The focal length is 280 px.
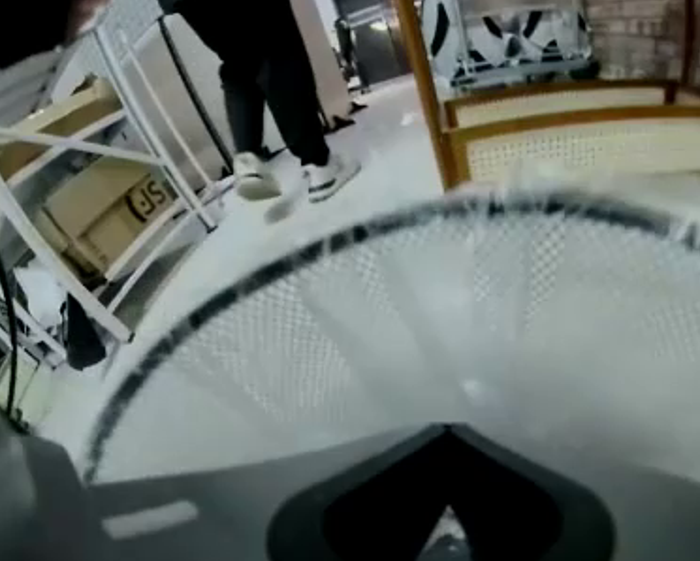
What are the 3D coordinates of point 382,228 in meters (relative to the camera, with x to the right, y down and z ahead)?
(0.011, -0.018, 0.098)

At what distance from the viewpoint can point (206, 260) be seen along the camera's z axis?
3.358 ft

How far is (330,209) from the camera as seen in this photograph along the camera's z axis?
2.763 ft

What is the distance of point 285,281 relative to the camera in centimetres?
11.0

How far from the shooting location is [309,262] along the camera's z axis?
10.7 cm

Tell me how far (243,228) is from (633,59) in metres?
1.48

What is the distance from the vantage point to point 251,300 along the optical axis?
110 millimetres

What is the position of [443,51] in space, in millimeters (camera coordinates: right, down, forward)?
(301, -920, 924)

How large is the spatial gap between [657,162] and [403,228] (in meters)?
0.56

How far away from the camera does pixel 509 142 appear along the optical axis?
1.203 feet

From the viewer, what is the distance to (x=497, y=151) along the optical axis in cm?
38.1

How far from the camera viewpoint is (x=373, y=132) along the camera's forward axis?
4.633 ft

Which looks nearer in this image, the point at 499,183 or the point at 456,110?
the point at 499,183

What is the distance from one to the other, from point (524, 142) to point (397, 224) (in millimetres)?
408

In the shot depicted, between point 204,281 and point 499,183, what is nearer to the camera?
point 499,183

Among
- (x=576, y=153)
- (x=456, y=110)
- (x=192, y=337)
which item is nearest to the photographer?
(x=192, y=337)

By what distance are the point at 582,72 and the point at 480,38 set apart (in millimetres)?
458

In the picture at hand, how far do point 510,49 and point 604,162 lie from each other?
2.982ft

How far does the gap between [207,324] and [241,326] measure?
1.3cm

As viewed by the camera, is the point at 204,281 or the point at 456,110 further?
the point at 204,281

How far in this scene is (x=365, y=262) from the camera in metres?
0.11

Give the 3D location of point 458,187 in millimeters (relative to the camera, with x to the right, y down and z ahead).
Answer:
(174, -160, 441)

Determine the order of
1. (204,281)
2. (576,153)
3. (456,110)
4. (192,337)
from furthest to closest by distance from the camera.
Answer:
(204,281), (456,110), (576,153), (192,337)
